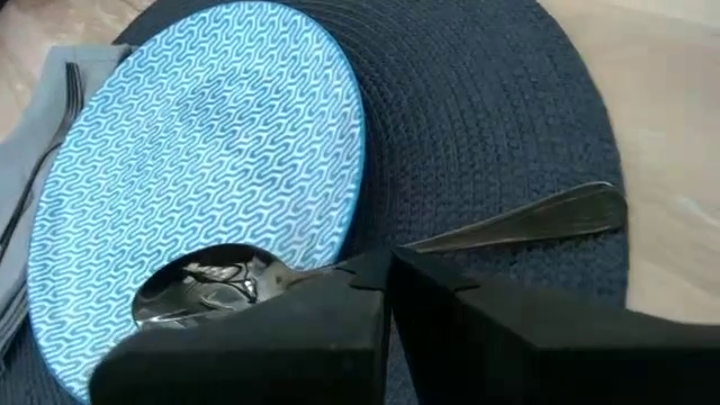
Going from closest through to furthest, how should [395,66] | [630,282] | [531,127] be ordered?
1. [630,282]
2. [531,127]
3. [395,66]

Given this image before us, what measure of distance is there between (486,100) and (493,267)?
0.077 m

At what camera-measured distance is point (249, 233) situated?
0.580 ft

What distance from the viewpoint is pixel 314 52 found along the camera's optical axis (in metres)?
0.182

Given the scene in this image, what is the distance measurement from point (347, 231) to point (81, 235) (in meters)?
0.183

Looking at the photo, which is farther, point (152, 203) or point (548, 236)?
point (152, 203)

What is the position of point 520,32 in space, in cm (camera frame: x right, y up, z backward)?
(7.6, 8.3, -17.5)

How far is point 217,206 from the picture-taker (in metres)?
0.187

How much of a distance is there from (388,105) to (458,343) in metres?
0.147

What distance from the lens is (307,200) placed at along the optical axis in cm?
17.1

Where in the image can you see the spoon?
(215, 286)

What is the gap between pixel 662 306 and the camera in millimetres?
131

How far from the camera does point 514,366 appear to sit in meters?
0.047

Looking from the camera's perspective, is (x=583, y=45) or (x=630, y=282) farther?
(x=583, y=45)

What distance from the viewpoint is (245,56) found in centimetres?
20.8

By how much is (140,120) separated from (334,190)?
0.163 m

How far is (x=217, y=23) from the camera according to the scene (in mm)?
218

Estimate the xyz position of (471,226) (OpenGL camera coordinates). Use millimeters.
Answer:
(45, -9, -150)
